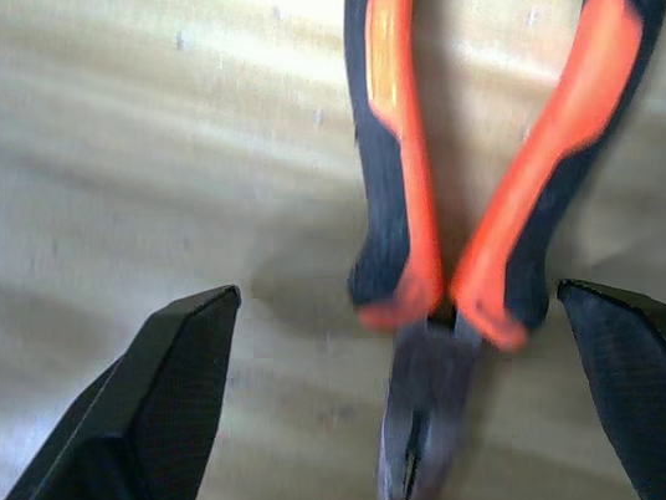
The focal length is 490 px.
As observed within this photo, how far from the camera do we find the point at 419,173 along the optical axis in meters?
0.087

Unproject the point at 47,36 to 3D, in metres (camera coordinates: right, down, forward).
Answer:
(-0.061, -0.046, 0.107)

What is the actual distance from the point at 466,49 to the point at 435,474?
88 mm

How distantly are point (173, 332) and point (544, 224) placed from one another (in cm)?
6.6

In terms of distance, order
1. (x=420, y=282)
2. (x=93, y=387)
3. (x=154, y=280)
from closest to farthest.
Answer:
1. (x=93, y=387)
2. (x=420, y=282)
3. (x=154, y=280)

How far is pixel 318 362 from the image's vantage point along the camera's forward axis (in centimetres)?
11.3

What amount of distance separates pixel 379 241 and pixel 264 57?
1.82 inches

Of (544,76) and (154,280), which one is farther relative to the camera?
(154,280)

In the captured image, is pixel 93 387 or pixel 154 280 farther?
pixel 154 280

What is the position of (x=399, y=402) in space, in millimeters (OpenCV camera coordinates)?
(14, 32, 101)

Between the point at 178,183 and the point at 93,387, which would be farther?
the point at 178,183

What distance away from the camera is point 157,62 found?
105mm

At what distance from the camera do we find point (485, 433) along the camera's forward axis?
107 mm

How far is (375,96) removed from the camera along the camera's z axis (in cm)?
8.6

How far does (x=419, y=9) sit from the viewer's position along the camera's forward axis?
0.307 ft

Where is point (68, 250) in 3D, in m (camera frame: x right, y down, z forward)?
(-0.062, 0.000, 0.116)

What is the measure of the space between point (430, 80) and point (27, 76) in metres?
0.087

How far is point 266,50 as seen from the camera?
4.02 inches

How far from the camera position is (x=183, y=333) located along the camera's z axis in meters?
0.076

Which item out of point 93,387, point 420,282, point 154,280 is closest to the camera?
point 93,387

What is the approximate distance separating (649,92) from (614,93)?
0.017 metres

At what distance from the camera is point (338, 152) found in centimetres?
10.4
